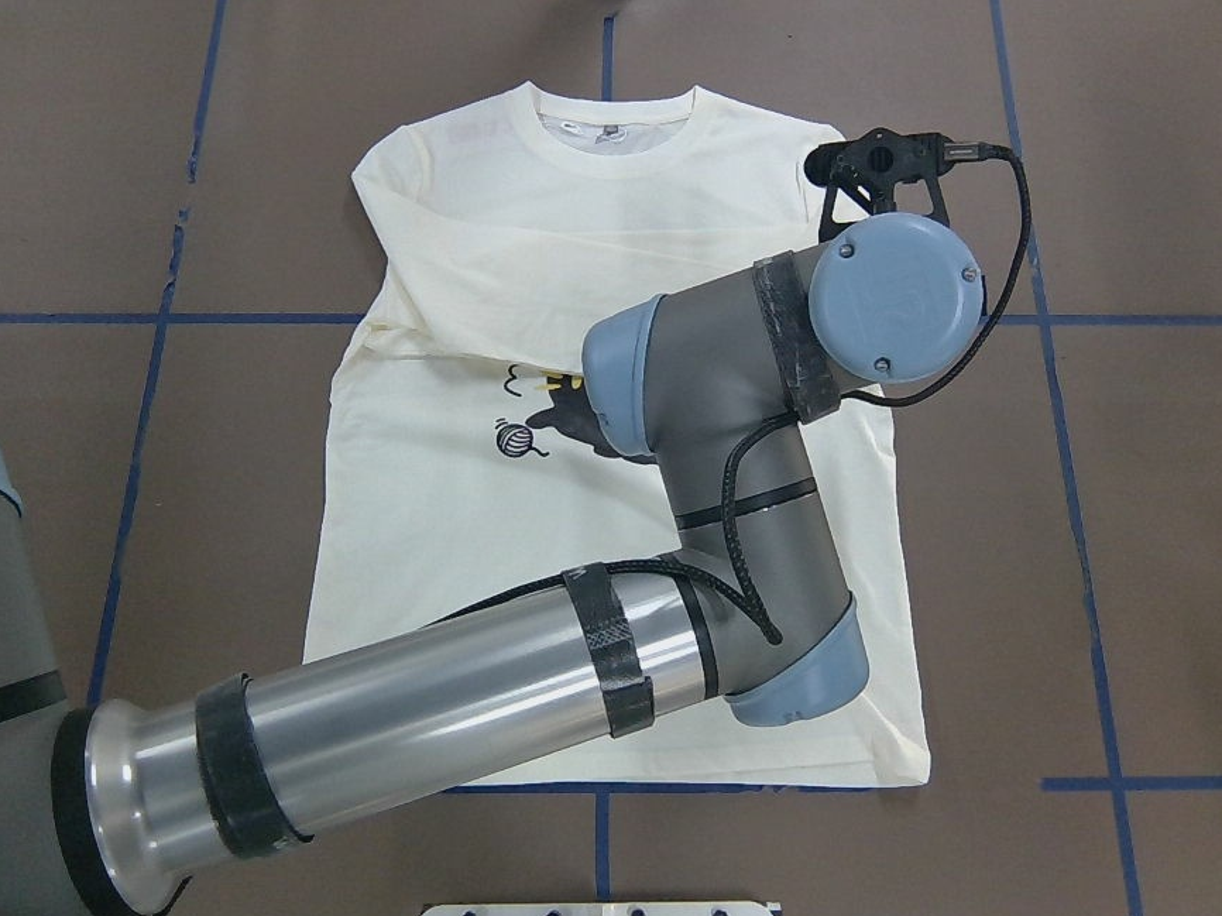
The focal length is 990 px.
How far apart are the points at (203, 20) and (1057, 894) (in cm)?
111.9
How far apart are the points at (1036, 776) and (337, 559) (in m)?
0.582
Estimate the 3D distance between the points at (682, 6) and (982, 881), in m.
0.859
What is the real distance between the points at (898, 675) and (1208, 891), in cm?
26.9
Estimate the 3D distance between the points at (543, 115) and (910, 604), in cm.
57.8
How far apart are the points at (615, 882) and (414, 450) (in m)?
0.383
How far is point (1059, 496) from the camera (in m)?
0.846
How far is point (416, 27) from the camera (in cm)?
102.1
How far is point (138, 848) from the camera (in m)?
0.410
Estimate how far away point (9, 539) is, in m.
0.442
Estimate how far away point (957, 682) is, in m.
0.790
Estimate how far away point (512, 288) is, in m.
0.901
